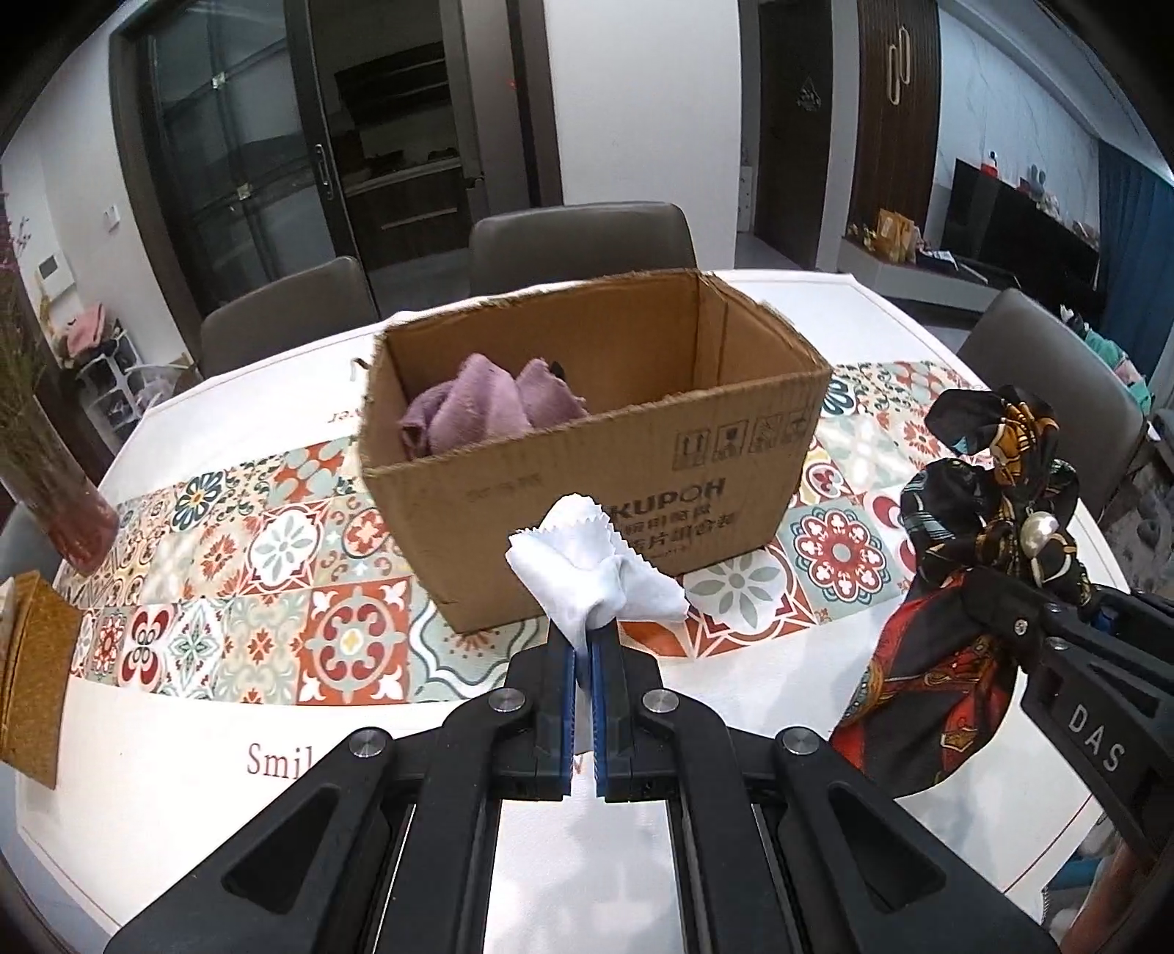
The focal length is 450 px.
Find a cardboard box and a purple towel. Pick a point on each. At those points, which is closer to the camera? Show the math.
Cardboard box: pixel (646, 359), depth ≈ 33.8 cm
Purple towel: pixel (483, 402), depth ≈ 27.2 cm
Comparison: 27.2 < 33.8
Answer: purple towel
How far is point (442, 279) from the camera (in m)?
2.65
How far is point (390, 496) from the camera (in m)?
0.18
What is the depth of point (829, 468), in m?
0.36
